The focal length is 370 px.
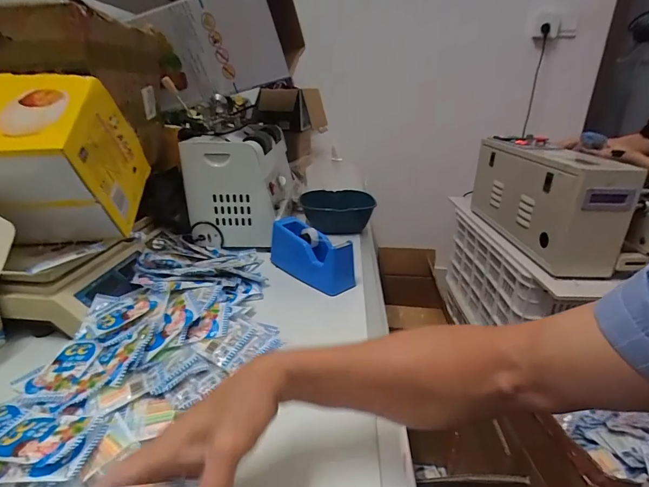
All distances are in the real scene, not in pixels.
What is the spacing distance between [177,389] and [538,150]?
3.476 feet

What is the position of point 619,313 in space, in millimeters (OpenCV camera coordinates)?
(200, 48, 249)

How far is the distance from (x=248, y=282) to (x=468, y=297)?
0.911m

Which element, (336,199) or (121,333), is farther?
(336,199)

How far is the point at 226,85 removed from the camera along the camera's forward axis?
91.0 centimetres

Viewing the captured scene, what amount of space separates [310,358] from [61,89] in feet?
1.833

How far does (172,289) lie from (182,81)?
0.609 m

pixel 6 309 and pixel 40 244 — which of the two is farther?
pixel 40 244

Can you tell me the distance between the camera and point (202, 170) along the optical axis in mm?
818

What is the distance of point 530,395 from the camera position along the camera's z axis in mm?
316

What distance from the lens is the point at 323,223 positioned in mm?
1046

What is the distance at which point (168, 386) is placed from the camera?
0.439m

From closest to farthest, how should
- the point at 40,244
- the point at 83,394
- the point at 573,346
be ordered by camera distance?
the point at 573,346 → the point at 83,394 → the point at 40,244

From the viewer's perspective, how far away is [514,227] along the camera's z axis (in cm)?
104.9

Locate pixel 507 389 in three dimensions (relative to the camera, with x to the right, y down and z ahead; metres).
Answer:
(0.159, 0.127, 0.319)

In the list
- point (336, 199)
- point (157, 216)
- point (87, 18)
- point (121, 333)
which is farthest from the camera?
point (336, 199)

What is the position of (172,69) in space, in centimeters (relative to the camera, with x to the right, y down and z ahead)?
(-37.0, -42.3, 89.5)

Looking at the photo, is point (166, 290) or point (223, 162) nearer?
point (166, 290)

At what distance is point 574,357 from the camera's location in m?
0.279

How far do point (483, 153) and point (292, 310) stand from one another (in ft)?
3.248

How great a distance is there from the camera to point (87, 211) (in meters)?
0.581

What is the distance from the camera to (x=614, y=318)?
252mm

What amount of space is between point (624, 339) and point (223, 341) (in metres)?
0.413
